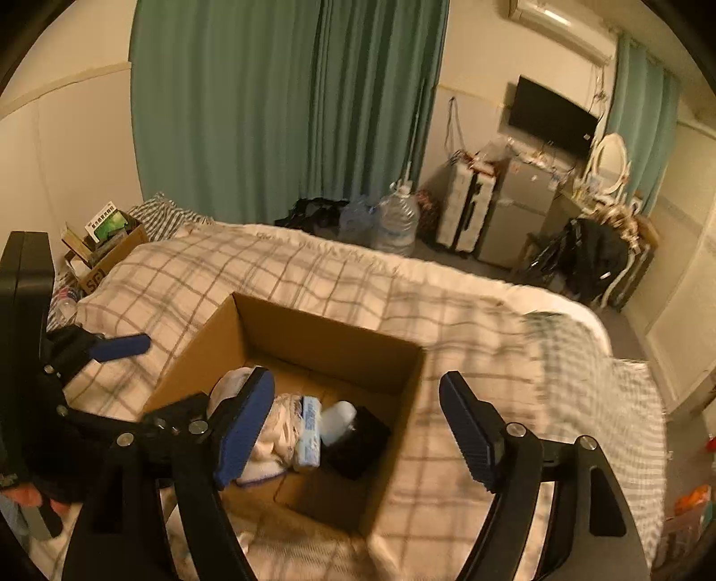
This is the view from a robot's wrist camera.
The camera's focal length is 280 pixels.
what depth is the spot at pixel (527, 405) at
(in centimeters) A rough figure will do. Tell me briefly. Its depth is about 26 centimeters.
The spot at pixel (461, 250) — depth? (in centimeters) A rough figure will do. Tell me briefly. Estimated at 188 centimeters.
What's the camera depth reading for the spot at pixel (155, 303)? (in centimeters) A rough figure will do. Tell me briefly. About 30 centimeters.
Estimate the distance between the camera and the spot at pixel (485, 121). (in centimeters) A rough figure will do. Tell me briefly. The camera is 149 centimeters from the spot at pixel (485, 121).
